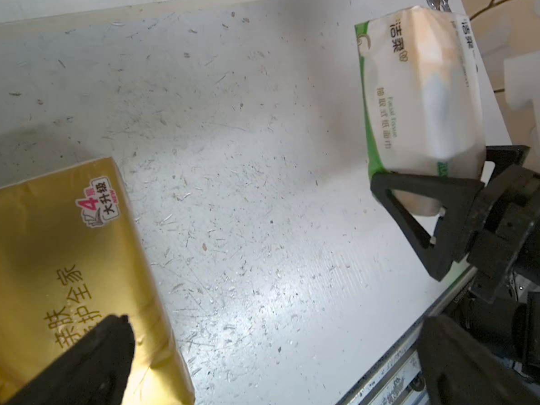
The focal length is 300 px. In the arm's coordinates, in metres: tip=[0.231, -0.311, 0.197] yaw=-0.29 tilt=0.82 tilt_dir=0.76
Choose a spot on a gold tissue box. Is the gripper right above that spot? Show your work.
Gold tissue box: pixel (40, 245)
Going straight down, the gripper lands at: (172, 270)
Gap right in the picture ~ -0.080 m
Gap up in the picture ~ 0.023 m
Picture right, in the arm's axes = (cos(yaw), sin(yaw)) = (cos(-0.29), sin(-0.29)) = (0.958, -0.286)
Picture up, in the arm's axes = (-sin(yaw), cos(yaw)) = (0.286, 0.958)
Move = gap right * picture right + gap up * picture up = -0.080 * (0.958, -0.286) + 0.023 * (0.286, 0.958) = (-0.070, 0.045) m
Goal = tip + move = (0.231, -0.311) + (-0.070, 0.045) = (0.161, -0.266) m
Distance to move = sqrt((-0.070)**2 + 0.045**2) = 0.083 m
Lined up (within 0.02 m)? 0.083 >= 0.02, so no
